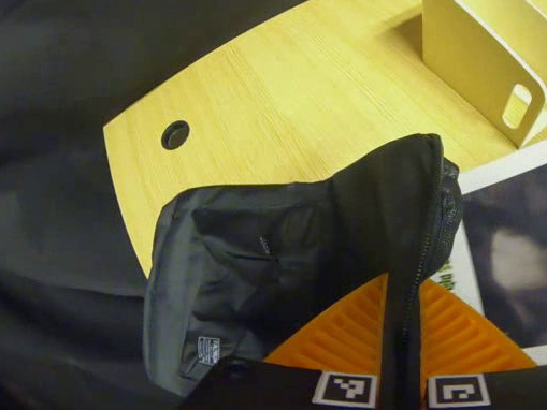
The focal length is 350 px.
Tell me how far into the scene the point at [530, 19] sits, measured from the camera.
25.5 centimeters.
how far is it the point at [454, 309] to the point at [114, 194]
61.8 centimeters.
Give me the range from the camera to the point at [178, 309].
34.8 centimeters.
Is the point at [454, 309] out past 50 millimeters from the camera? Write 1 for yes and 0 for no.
1
